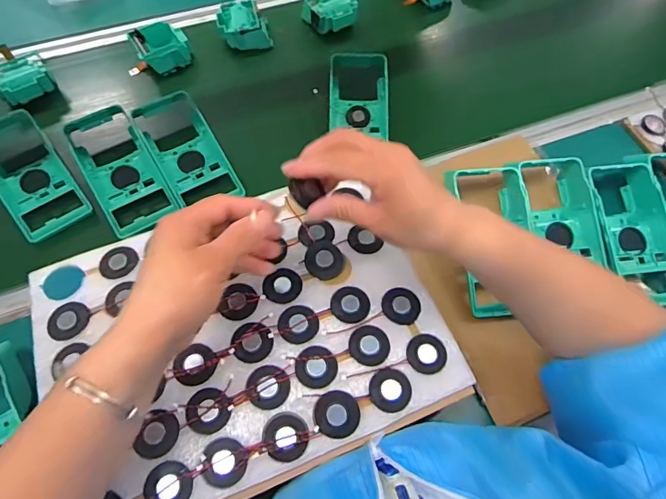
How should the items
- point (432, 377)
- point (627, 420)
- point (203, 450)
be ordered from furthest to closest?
point (432, 377), point (203, 450), point (627, 420)

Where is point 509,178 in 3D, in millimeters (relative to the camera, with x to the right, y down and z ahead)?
(220, -89, 549)

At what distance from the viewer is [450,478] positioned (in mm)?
281

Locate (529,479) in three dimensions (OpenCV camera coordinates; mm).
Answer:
(122, 143, 272)

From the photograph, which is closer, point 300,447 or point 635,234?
point 300,447

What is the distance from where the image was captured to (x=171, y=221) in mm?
274

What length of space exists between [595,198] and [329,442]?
423mm

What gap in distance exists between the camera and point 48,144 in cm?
58.3

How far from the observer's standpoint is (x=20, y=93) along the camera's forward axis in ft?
2.133

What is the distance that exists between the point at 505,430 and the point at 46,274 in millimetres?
415

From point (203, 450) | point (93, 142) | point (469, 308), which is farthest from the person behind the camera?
point (93, 142)

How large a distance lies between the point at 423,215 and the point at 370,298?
4.49 inches

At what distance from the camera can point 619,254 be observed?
0.518m

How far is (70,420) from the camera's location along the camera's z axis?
272 mm

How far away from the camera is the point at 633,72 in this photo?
104.3 centimetres

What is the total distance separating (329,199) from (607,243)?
0.377 m

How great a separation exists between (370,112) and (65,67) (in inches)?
19.19

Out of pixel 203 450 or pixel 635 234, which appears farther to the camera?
pixel 635 234

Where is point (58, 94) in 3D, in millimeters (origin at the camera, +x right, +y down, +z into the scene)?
(-426, -240, 688)

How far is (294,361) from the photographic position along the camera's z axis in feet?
1.190

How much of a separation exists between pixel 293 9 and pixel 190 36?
18.4cm

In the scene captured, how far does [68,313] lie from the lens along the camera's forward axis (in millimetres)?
381
